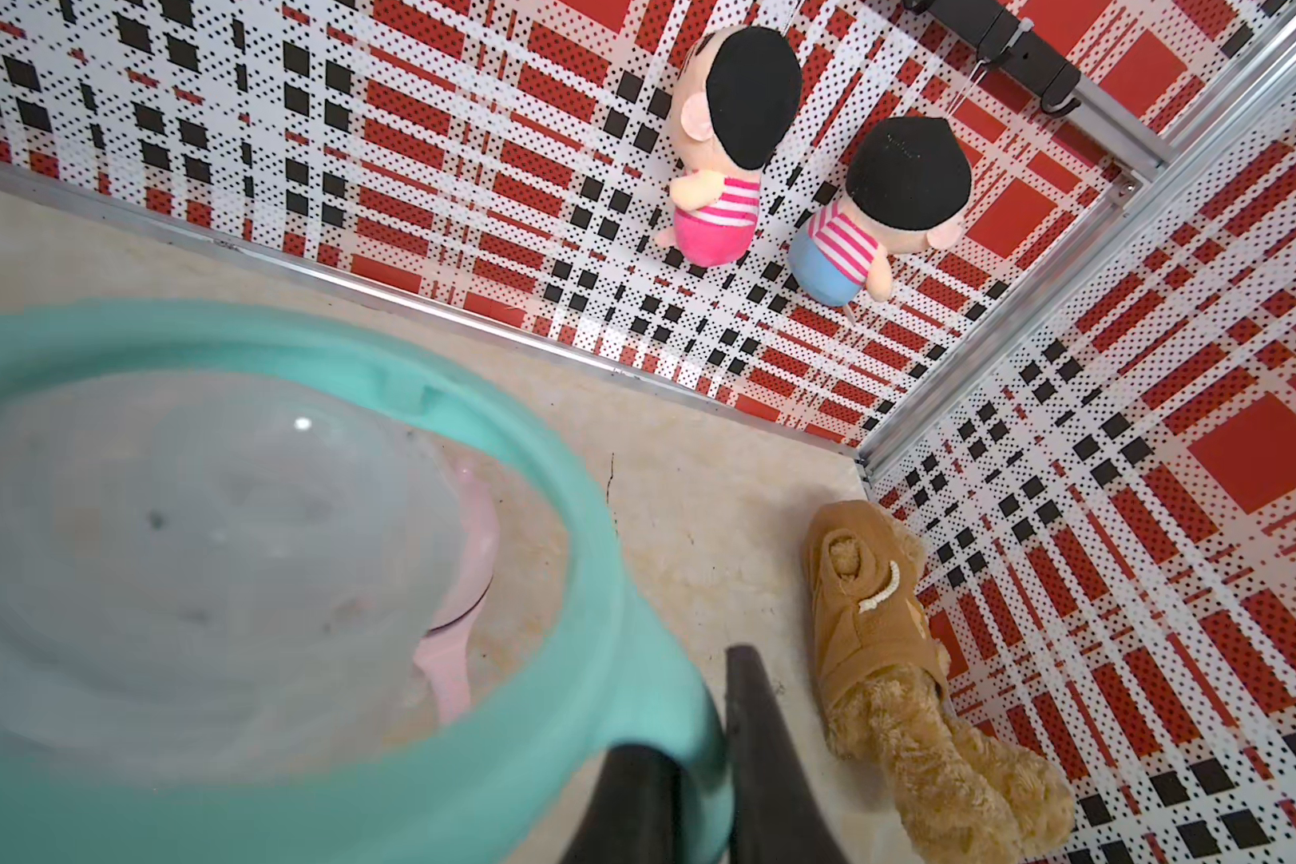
To pick up the doll at pixel (739,84), how wide is it across? Answer: Close to 8.3 cm.
Please report the distance between the lens and the doll at pixel (739,84). Answer: 38.7 cm from the camera.
